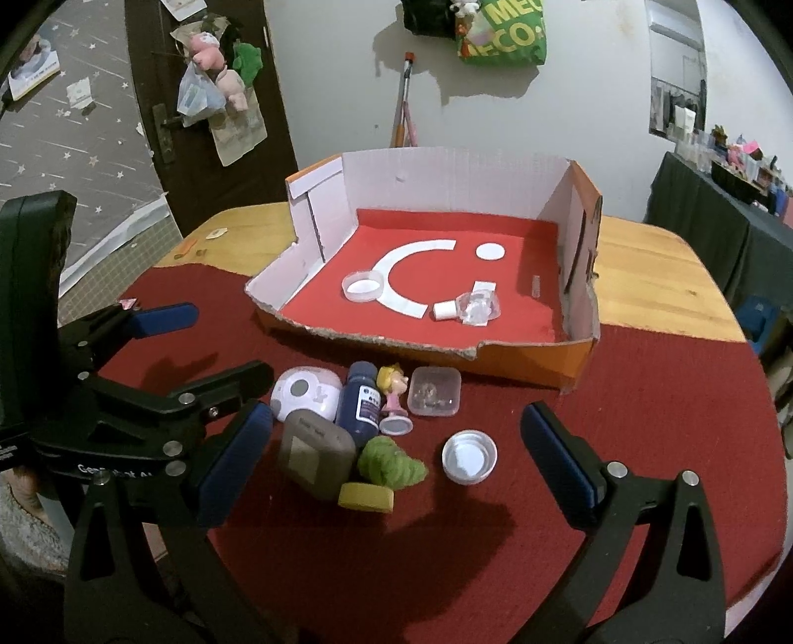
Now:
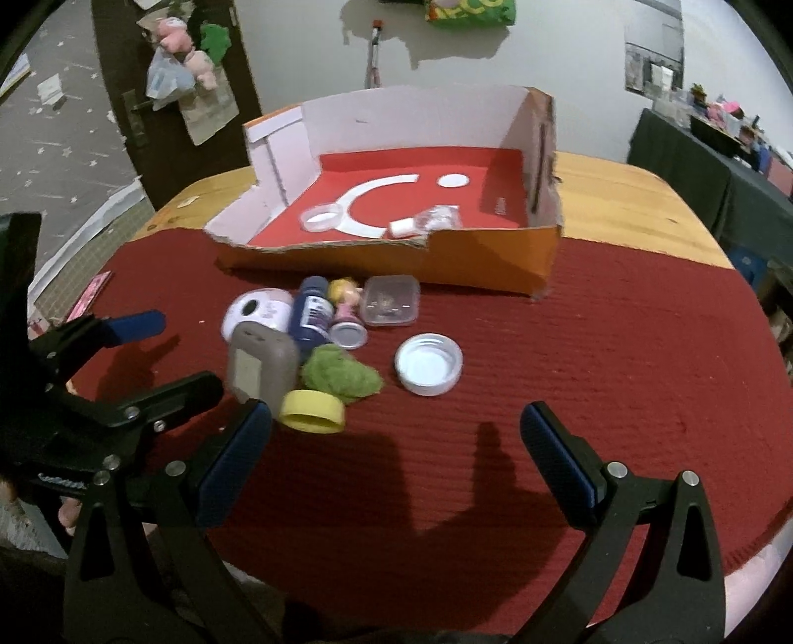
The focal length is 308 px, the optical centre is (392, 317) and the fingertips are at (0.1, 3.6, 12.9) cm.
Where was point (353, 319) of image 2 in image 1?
[401, 411]
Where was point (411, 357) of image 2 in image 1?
[453, 451]
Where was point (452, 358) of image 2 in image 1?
[488, 452]
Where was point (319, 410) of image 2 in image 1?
[375, 501]
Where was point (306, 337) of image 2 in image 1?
[359, 429]
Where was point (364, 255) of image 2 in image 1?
[416, 354]
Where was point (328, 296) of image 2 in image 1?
[377, 385]
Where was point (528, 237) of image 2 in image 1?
[567, 350]
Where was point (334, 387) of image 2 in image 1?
[388, 481]
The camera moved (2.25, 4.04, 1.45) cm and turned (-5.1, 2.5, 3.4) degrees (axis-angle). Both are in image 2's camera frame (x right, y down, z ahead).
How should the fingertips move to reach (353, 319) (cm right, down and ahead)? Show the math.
In image 1: (401, 411)
Lens distortion: small
Corrected for the turn = (401, 411) rotated by (5.1, -2.5, -3.4) degrees = (392, 381)
Parallax in y = 381 − 319 = 62 px
Pixels from centre = 381 − 317 = 64 px
Depth = (focal length × move down − pixels from centre × move ahead) ÷ parallax = (308 × 4.04 − 64 × 1.45) ÷ 62 = (1244.32 − 92.8) ÷ 62 = 1151.52 ÷ 62 = 18.6 cm
Right of the camera = (x − centre x) × depth ÷ focal length = (353 − 392) × 18.6 ÷ 308 = -2.4 cm
Down from the camera = (y − centre y) × depth ÷ focal length = (319 − 317) × 18.6 ÷ 308 = 0.1 cm
Offset = (right, down, depth) − fingertips = (-2.4, 0.1, 18.6) − (0.1, 3.6, 12.9) = (-2.5, -3.5, 5.7) cm
Would the fingertips close on that exact spot? no
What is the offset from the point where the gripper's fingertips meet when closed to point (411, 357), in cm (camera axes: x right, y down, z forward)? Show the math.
In image 1: (453, 451)
Lens distortion: too large to triangulate
Depth by eye ≈ 15.8 cm
Right of the camera = (x − centre x) × depth ÷ focal length = (411 − 392) × 15.8 ÷ 308 = 1.0 cm
Down from the camera = (y − centre y) × depth ÷ focal length = (357 − 317) × 15.8 ÷ 308 = 2.1 cm
Offset = (right, down, depth) − fingertips = (1.0, 2.1, 15.8) − (0.1, 3.6, 12.9) = (0.9, -1.5, 2.9) cm
Would the fingertips close on that exact spot? no
